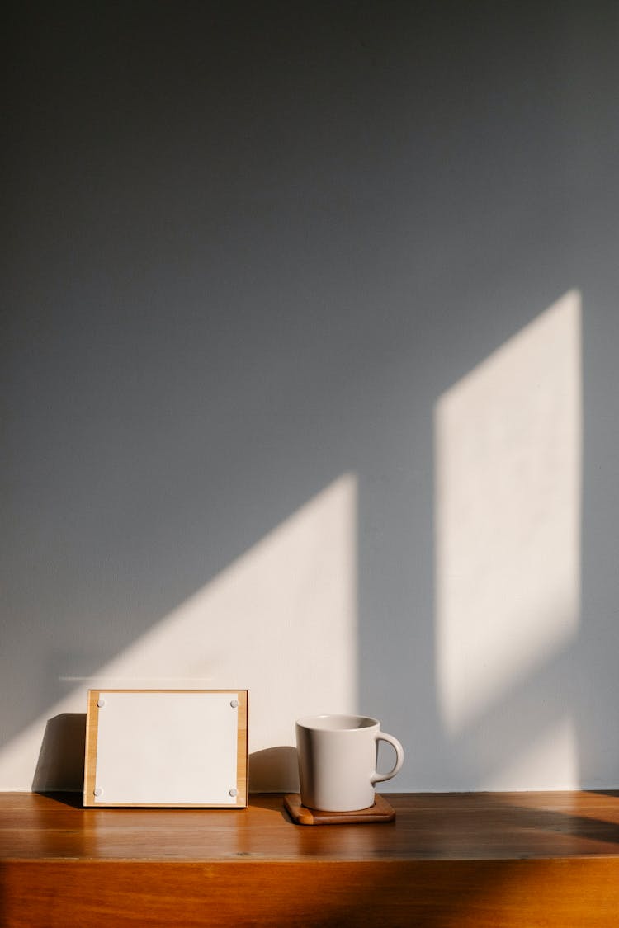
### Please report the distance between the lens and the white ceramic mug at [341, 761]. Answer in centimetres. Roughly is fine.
about 127 cm

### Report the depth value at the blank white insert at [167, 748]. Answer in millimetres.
about 1332 mm

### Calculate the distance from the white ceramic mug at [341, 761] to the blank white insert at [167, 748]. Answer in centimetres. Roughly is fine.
about 19 cm

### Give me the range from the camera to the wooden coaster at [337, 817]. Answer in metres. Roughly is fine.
about 1.26 m

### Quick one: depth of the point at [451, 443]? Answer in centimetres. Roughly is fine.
about 140 cm

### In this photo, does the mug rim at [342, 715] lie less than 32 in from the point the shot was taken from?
no

